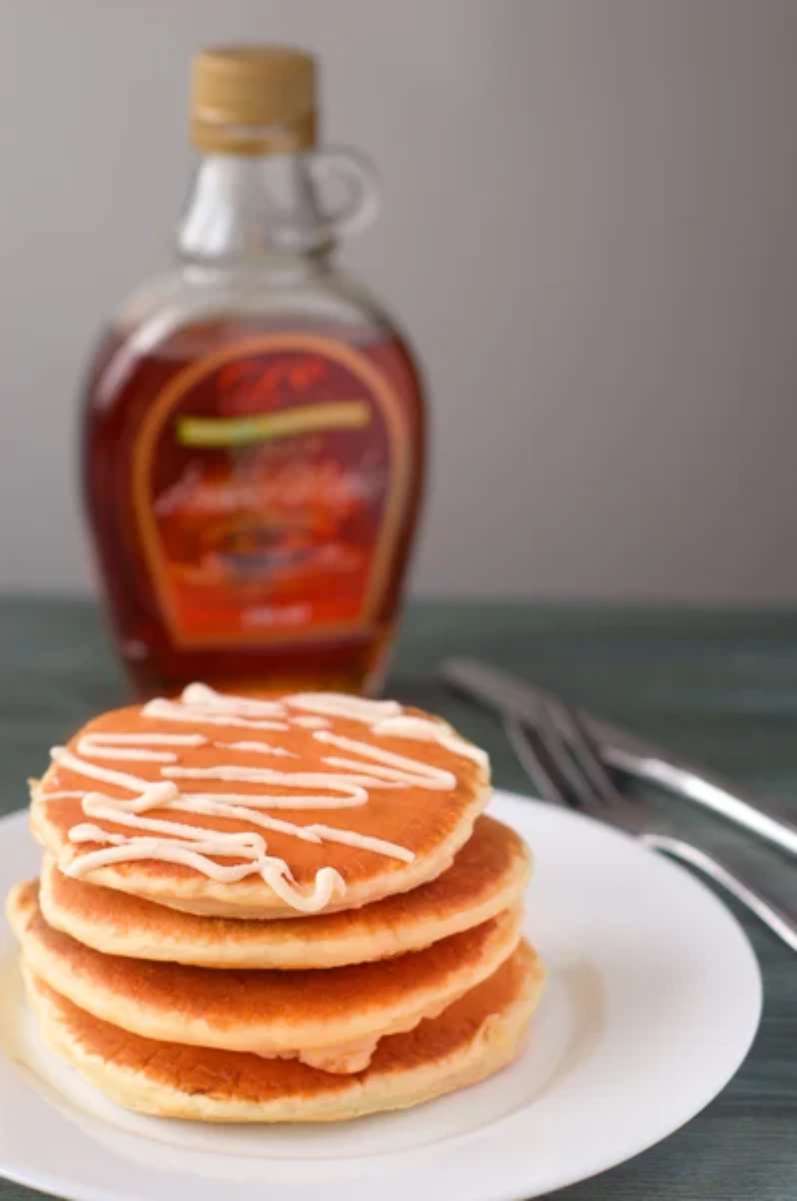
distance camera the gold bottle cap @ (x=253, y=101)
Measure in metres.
About 0.723 metres.
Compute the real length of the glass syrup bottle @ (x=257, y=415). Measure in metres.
About 0.182 metres.
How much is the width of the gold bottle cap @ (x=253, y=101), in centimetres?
About 3.4 centimetres.
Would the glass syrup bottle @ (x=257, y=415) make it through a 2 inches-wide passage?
No.
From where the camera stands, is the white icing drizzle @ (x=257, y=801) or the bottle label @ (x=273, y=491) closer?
The white icing drizzle.
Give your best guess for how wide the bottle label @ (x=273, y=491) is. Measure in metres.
About 0.078 metres.
